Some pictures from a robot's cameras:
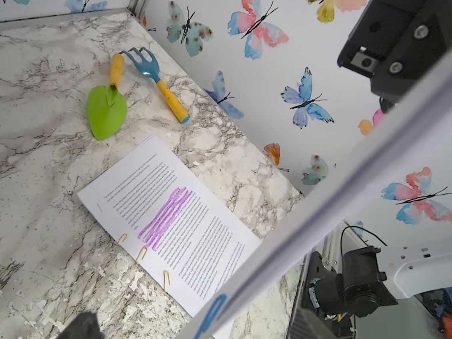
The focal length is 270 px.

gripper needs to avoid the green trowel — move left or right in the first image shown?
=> right
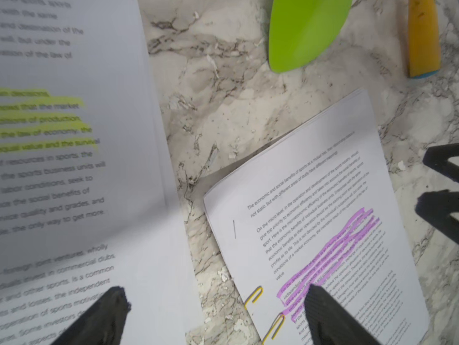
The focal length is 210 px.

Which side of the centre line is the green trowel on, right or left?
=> right
